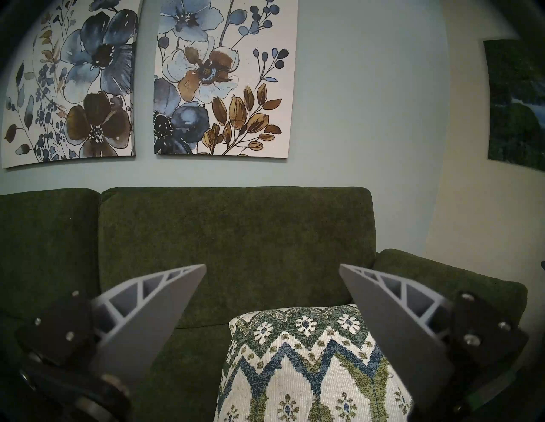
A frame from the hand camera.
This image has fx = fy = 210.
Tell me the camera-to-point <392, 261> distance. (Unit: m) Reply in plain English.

The depth of point <392, 261> is 0.637 m.

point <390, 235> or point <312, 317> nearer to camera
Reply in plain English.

Checking point <390, 235> against point <312, 317>, the one with less depth is point <312, 317>.

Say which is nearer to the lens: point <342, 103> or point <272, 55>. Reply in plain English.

Looking at point <342, 103> and point <272, 55>, what sits nearer the lens is point <272, 55>.

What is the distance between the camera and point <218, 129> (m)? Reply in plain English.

In this image, the depth of point <218, 129> is roughly 0.897 m.

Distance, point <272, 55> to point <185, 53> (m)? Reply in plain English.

From point <272, 55> to point <185, 53> it is 0.382 m.

